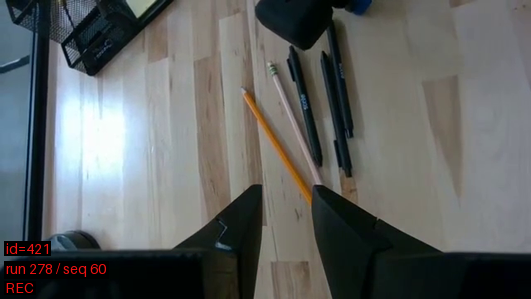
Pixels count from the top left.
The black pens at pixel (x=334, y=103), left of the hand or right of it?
right
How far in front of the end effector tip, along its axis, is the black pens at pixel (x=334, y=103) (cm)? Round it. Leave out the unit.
20
